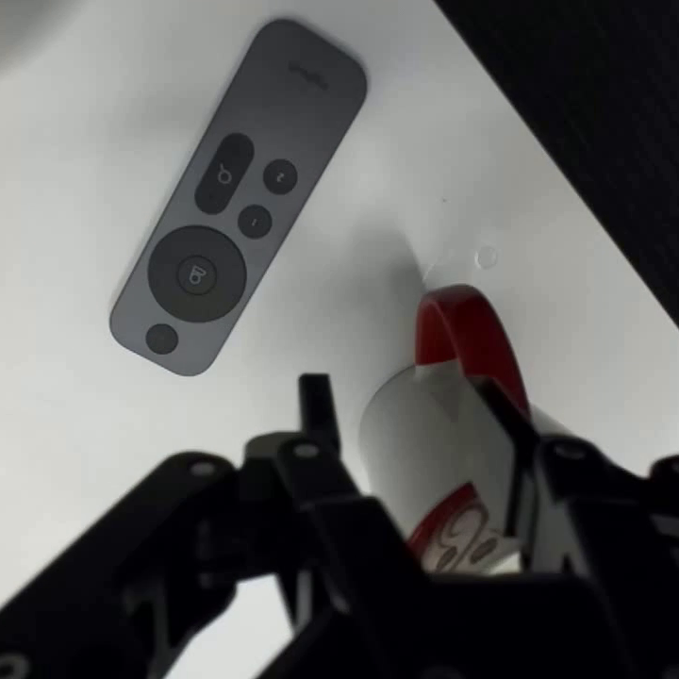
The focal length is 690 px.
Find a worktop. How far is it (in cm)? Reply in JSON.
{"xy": [18, 472], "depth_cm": 30.8}
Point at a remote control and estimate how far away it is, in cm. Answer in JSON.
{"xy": [240, 199], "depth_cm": 27.2}
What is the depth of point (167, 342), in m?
0.29
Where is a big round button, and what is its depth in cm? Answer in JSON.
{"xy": [196, 273], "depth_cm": 28.0}
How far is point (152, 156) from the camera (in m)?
0.27
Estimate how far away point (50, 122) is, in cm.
26.2
